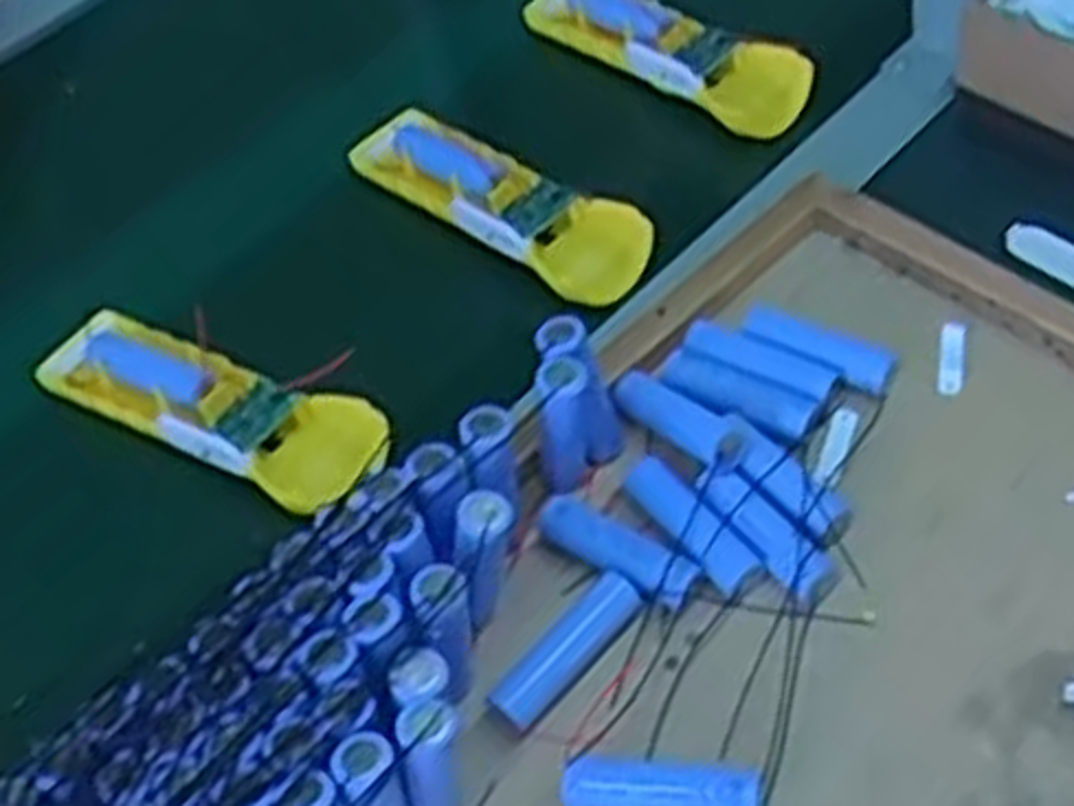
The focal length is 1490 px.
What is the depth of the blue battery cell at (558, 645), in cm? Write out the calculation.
Edges: (630, 582), (503, 718)
Actual size ≈ 6.6 cm
Size in the image = √((630 - 503)² + (718 - 582)²) = 186 px
Depth = focal length · actual size / size in the image = 1490 · 6.6 / 186 = 52.9 cm
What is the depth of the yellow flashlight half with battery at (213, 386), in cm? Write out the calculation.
Edges: (76, 330), (367, 476)
Actual size ≈ 13.5 cm
Size in the image = √((367 - 76)² + (476 - 330)²) = 326 px
Depth = focal length · actual size / size in the image = 1490 · 13.5 / 326 = 61.7 cm
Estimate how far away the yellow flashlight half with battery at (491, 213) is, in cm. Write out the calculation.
Edges: (353, 146), (644, 274)
Actual size ≈ 14.6 cm
Size in the image = √((644 - 353)² + (274 - 146)²) = 318 px
Depth = focal length · actual size / size in the image = 1490 · 14.6 / 318 = 68.4 cm
